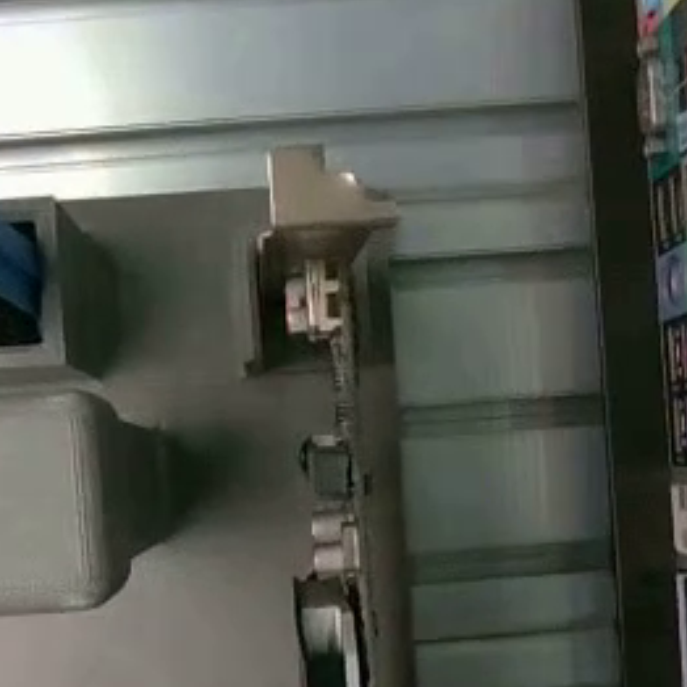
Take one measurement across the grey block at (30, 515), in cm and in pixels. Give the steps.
Real size ≈ 2.8 cm
Edge pixels: (23, 395), (36, 612)
Size in pixels = sqrt((36 - 23)^2 + (612 - 395)^2) = 217 px
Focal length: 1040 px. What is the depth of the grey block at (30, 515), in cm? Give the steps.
Distance from the camera = focal length * real size / size in pixels = 1040 * 2.8 / 217 = 13.4 cm
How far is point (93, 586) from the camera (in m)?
0.13
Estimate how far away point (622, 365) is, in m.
0.26
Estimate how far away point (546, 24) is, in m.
0.27
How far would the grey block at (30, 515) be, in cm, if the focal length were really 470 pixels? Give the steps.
Distance from the camera = focal length * real size / size in pixels = 470 * 2.8 / 217 = 6.1 cm
